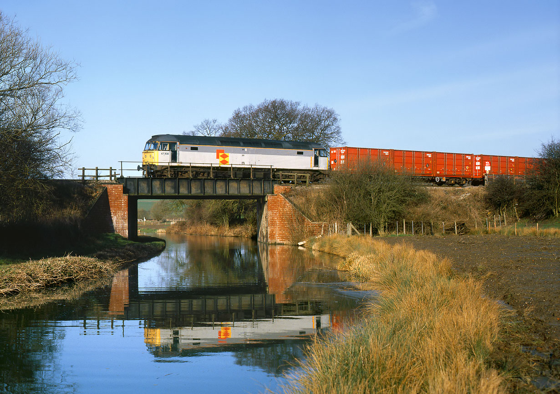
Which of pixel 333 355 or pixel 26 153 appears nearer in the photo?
pixel 333 355

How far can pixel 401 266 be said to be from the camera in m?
13.8

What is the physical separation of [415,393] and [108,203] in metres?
32.7

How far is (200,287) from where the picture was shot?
16578 mm

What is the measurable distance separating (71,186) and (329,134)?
1424 inches

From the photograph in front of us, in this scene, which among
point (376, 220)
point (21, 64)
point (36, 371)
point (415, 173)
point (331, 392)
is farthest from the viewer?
point (415, 173)

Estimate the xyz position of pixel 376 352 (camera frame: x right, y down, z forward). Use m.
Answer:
(1.12, 1.81, 5.67)

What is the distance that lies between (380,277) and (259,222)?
29.1 metres

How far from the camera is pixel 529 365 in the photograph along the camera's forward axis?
6367 millimetres

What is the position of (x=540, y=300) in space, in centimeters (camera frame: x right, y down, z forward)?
(553, 220, 1034)

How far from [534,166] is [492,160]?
19.0 ft

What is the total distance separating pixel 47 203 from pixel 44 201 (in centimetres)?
180

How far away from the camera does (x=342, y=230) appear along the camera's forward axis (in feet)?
108

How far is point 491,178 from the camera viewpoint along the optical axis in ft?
158

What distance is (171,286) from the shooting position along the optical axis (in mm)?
17031

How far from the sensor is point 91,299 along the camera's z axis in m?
14.4

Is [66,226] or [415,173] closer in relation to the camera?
[66,226]

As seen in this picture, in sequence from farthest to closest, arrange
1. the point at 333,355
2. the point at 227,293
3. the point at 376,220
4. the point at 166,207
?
the point at 166,207 → the point at 376,220 → the point at 227,293 → the point at 333,355

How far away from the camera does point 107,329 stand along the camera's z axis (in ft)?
34.9

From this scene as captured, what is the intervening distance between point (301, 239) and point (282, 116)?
26.6 m

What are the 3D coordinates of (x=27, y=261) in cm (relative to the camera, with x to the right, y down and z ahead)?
(-1004, 254, 1931)

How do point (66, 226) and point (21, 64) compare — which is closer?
point (21, 64)

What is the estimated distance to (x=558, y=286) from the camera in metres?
11.7
